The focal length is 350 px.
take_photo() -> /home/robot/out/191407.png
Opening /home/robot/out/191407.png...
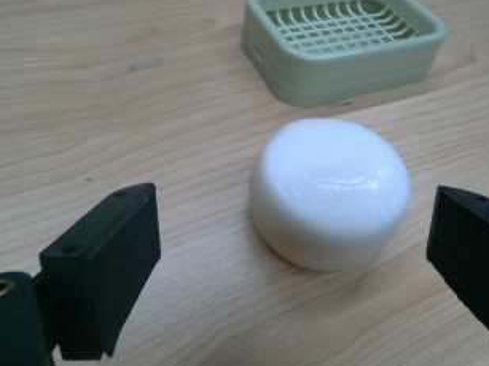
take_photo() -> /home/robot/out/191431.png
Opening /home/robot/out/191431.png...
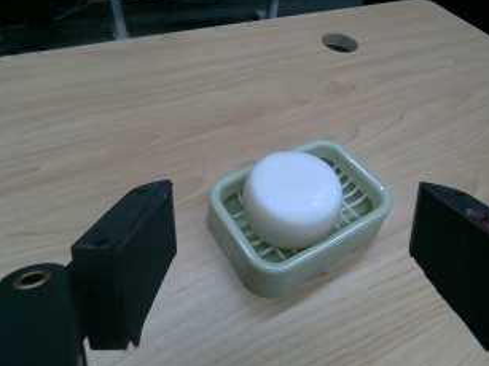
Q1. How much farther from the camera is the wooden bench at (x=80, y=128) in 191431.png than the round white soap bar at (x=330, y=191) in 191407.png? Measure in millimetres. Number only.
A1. 178

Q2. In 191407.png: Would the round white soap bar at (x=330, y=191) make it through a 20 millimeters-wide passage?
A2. no

